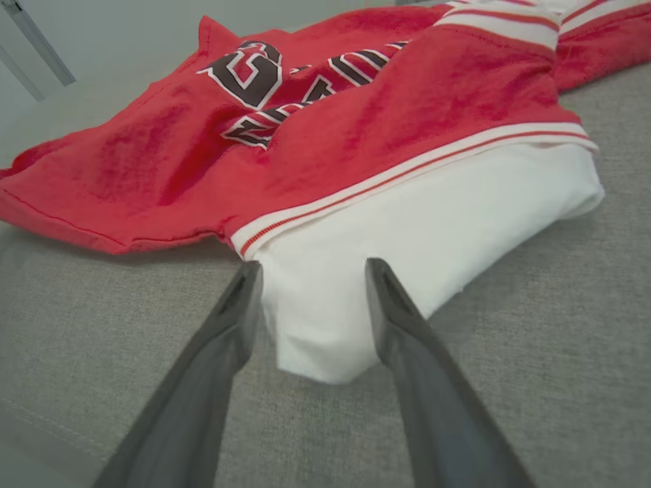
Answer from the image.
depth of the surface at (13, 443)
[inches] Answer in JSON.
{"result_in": 6.7}
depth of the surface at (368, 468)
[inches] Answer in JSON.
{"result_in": 4.6}
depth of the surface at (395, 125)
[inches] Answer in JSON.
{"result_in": 6.5}
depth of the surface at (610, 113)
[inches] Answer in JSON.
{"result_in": 6.6}
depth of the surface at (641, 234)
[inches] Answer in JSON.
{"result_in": 5.2}
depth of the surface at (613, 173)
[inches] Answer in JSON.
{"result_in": 5.8}
